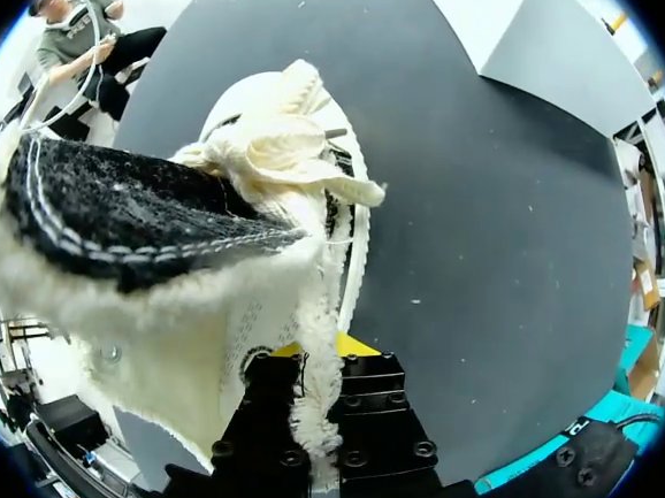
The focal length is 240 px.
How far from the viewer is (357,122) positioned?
0.492 feet

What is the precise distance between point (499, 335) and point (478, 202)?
0.094 metres

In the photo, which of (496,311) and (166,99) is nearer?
(496,311)

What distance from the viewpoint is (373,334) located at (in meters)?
0.138

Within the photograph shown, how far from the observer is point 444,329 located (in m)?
0.137

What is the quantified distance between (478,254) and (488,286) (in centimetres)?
2.3

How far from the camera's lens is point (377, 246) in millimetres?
143

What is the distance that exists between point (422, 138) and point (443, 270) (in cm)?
9.0

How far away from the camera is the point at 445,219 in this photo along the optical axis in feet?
0.467

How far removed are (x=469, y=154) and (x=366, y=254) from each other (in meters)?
0.106

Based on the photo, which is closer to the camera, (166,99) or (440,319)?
(440,319)

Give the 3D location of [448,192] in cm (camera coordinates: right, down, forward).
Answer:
(7.6, -3.7, 14.4)

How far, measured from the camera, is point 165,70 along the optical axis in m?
0.168

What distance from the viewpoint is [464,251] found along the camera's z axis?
14.0 centimetres

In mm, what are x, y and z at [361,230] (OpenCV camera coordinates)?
(16, -10, 136)

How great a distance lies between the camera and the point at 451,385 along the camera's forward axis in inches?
5.22

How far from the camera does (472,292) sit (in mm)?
138

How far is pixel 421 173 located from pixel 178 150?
0.598 feet

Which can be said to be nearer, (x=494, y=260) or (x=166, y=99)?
(x=494, y=260)

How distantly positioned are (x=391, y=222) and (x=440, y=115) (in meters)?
0.094

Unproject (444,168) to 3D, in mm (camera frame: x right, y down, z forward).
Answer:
(76, -54, 145)
